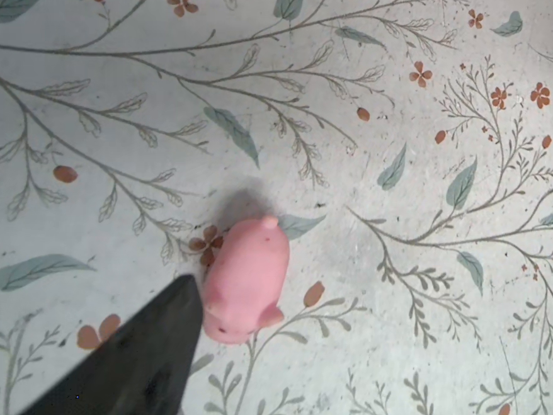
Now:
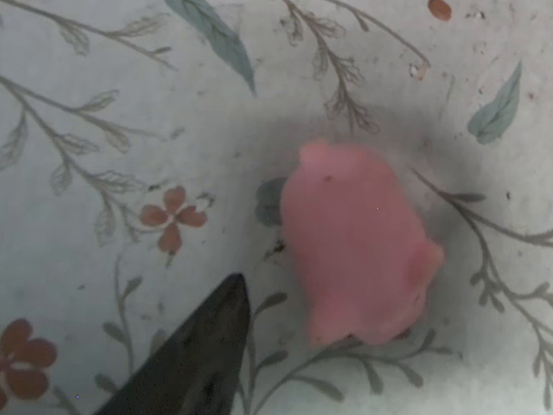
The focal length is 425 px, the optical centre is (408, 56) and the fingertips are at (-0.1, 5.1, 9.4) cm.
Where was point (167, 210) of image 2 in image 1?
[205, 240]
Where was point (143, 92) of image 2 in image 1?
[191, 169]
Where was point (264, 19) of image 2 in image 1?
[264, 122]
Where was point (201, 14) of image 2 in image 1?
[227, 120]
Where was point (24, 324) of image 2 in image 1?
[115, 316]
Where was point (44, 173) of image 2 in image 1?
[128, 222]
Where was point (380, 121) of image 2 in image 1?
[330, 180]
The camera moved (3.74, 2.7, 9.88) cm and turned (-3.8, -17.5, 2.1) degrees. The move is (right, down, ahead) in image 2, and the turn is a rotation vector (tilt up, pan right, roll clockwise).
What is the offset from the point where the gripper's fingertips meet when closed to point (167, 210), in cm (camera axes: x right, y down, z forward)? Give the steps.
Same point in image 1: (205, 240)
Lens distortion: small
Without the rotation = (205, 240) rotated by (3.8, 17.5, -2.1) degrees = (356, 197)
Parallax in x = 356 - 167 = 189 px
Pixels from centre = 356 - 408 = -52 px
Depth = (focal length * move right - pixels from centre * move ahead) / parallax = (425 * 3.74 - (-52) * 9.88) / 189 = (1589.5 - (-513.76)) / 189 = 2103.26 / 189 = 11.1 cm
Right of the camera: about -6.3 cm
Down from the camera: about 3.8 cm
From the fingertips = (right, down, depth) - fingertips = (-6.3, 3.8, 11.1) - (-0.1, 5.1, 9.4) = (-6.2, -1.3, 1.7) cm
If I closed now, would that point be between the fingertips? no
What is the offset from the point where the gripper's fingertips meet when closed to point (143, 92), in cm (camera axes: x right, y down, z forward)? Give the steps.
Same point in image 1: (191, 169)
Lens distortion: small
Without the rotation = (191, 169) rotated by (3.8, 17.5, -2.1) degrees = (342, 135)
Parallax in x = 342 - 143 = 199 px
Pixels from centre = 342 - 408 = -66 px
Depth = (focal length * move right - pixels from centre * move ahead) / parallax = (425 * 3.74 - (-66) * 9.88) / 199 = (1589.5 - (-652.08)) / 199 = 2241.58 / 199 = 11.3 cm
Right of the camera = (x - centre x) * depth / focal length = (143 - 408) * 11.3 / 425 = -7.0 cm
Down from the camera = (y - centre y) * depth / focal length = (92 - 56) * 11.3 / 425 = 1.0 cm
From the fingertips = (right, down, depth) - fingertips = (-7.0, 1.0, 11.3) - (-0.1, 5.1, 9.4) = (-6.9, -4.1, 1.9) cm
If I closed now, would that point be between the fingertips? no
